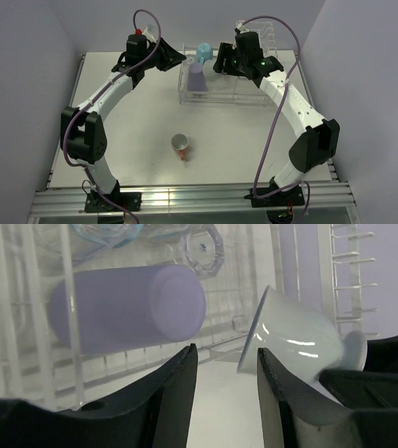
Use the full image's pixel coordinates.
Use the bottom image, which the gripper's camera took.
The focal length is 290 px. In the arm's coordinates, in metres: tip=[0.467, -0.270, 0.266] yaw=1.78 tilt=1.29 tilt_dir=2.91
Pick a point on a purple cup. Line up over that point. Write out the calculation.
Purple cup: pixel (126, 308)
Spot straight below the gripper: (21, 357)
Offset right in the picture ≈ 0.008 m
Offset up in the picture ≈ 0.034 m
Picture right, in the arm's axes = (cos(yaw), sin(yaw)) = (cos(1.78), sin(1.78)) = (-0.208, 0.978)
Picture up, in the arm's axes = (-sin(yaw), cos(yaw)) = (-0.978, -0.208)
Move = offset right * picture right + offset up * picture up = 0.008 * (-0.208, 0.978) + 0.034 * (-0.978, -0.208) = (-0.035, 0.001) m
Goal = tip + move = (0.467, -0.270) + (-0.035, 0.001) = (0.432, -0.269) m
Length of the move = sqrt((-0.035)^2 + 0.001^2) = 0.035 m
Already lined up (within 0.02 m)? 0.035 >= 0.02, so no
